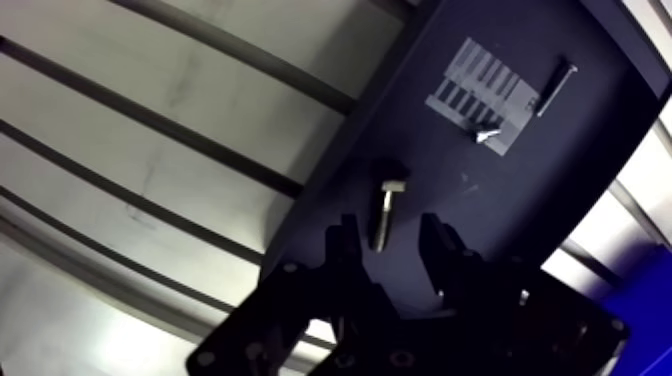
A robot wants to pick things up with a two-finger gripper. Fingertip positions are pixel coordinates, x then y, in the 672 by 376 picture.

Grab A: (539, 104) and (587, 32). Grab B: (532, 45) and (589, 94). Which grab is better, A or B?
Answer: B

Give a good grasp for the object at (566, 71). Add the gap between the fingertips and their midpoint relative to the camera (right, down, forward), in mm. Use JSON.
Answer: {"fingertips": [[537, 67], [570, 102]], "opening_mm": 28, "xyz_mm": [110, -50, 152]}

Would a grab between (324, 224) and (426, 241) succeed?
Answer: Yes

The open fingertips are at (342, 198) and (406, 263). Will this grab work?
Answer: No

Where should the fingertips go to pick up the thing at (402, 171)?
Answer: [[348, 202], [413, 210]]

